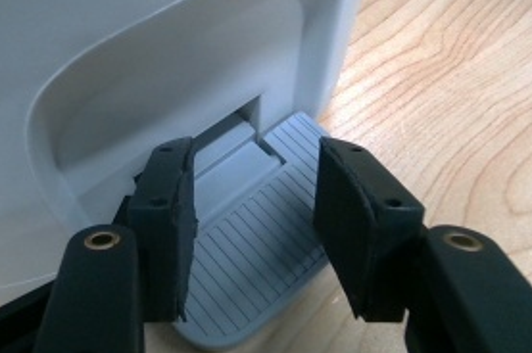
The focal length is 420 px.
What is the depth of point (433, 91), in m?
0.151
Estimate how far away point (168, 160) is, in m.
0.083
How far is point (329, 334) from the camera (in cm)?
10.4
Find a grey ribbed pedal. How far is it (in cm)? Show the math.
Pixel: (258, 254)
Opposite edges: (244, 339), (272, 131)
Size in the image = sqrt((272 - 244)**2 + (339 - 131)**2) = 210 px
Physical size ~ 5.1 cm
Distance = focal length * physical size / size in the image = 420 * 5.1 / 210 = 10.2 cm
